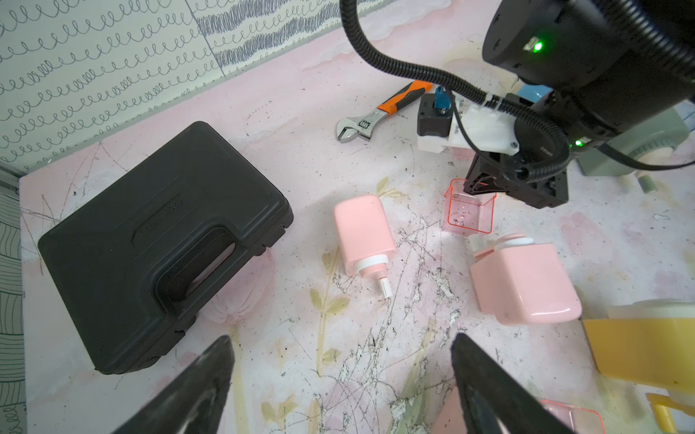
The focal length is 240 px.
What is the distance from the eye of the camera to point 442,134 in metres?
0.237

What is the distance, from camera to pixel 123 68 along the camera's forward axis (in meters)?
0.399

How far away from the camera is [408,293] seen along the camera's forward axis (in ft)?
0.958

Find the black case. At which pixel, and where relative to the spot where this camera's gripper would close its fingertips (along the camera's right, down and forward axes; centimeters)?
[161, 244], offset (-19.7, -1.6, 16.9)

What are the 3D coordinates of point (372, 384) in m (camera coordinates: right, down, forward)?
(0.031, 0.173, 0.258)

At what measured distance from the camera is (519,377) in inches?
9.95

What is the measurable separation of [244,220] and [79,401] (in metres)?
0.259

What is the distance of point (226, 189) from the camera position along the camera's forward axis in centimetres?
28.7

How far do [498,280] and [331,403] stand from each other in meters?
0.206

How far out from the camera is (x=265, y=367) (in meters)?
0.270

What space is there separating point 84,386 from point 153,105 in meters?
0.422

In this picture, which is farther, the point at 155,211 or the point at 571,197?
the point at 571,197

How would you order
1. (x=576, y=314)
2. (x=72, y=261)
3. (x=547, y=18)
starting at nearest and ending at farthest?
(x=547, y=18), (x=576, y=314), (x=72, y=261)

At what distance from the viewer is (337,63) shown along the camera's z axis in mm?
463

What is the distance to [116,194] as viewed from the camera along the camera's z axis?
295 mm

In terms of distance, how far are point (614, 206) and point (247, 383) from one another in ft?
1.631

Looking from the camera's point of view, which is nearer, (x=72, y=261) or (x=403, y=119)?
(x=72, y=261)

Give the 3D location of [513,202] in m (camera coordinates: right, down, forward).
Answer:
(0.232, -0.010, 0.330)
